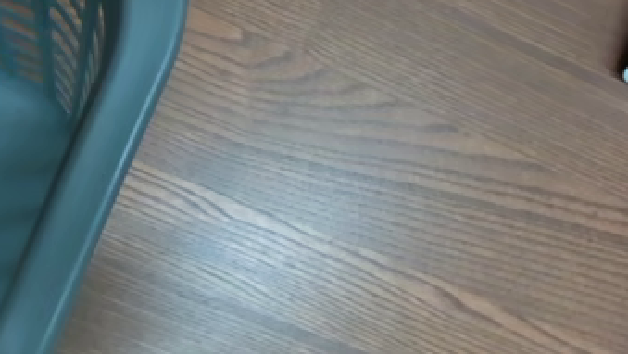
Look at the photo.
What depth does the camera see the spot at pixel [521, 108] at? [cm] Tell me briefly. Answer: It's roughly 52.3 centimeters from the lens.
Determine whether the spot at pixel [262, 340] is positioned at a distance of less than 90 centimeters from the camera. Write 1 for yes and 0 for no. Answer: 1
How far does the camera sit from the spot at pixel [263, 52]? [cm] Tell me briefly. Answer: I'd say 46.1 centimeters.
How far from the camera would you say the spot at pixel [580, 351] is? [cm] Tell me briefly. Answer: Depth: 51.3 centimeters.
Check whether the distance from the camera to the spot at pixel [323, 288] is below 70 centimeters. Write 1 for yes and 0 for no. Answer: 1
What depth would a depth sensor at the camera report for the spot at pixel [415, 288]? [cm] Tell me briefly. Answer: Looks like 47.6 centimeters.
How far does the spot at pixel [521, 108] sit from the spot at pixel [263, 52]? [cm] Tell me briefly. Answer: About 21.8 centimeters.
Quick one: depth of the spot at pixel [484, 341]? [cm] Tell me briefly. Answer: Roughly 48.8 centimeters.
